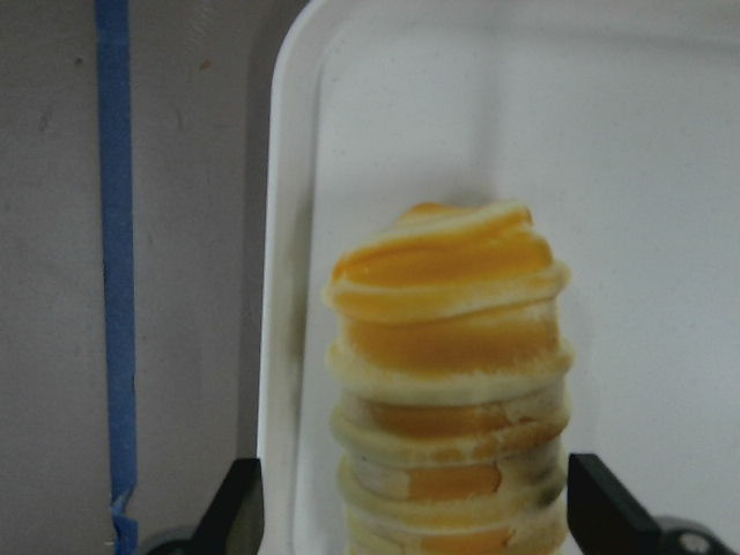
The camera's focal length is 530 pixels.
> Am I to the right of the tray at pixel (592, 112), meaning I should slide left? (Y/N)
N
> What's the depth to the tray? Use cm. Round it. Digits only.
15
